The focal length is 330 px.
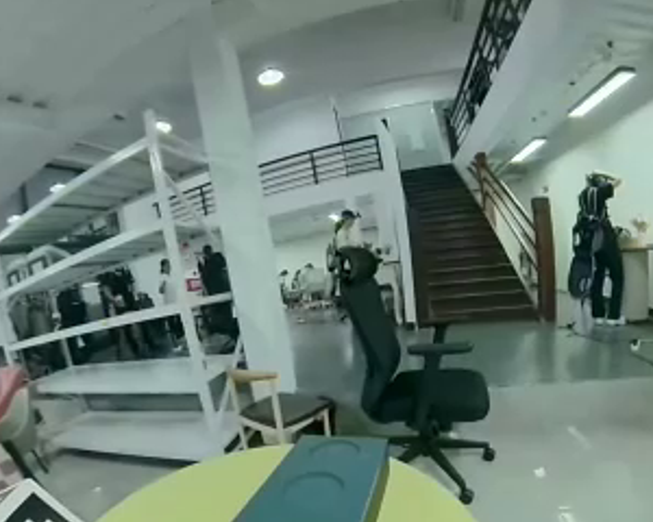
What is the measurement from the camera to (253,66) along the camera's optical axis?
5.404m

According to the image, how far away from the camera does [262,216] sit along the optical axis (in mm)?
1908

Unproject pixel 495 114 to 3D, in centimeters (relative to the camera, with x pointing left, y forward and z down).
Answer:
(-193.1, 378.4, -176.4)

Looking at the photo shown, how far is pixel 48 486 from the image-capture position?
1.258 metres

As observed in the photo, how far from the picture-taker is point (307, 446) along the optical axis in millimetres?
456

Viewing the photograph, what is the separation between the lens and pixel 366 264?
1.559 metres

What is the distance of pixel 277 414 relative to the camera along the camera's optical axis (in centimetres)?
122.2

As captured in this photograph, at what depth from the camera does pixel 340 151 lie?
689.7cm

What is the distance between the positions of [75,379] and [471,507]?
249.7 centimetres

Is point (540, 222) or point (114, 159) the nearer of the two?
point (114, 159)

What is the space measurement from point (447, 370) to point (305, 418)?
0.769 m

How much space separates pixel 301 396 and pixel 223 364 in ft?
1.715

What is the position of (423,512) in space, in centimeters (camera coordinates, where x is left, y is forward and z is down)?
(-14.7, 35.5, 32.7)

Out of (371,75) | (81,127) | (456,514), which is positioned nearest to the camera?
(456,514)

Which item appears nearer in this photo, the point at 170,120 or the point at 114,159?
the point at 114,159

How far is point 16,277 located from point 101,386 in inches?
45.56

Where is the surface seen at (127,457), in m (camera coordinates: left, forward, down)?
(1.320, 1.635, 1.237)

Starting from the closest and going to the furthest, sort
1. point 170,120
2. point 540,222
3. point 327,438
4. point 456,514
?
1. point 456,514
2. point 327,438
3. point 540,222
4. point 170,120

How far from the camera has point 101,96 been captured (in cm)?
202.4

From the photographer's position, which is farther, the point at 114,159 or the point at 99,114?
the point at 99,114

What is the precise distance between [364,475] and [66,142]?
3.055 metres

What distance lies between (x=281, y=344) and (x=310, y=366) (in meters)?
0.701

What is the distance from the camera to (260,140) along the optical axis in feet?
23.230
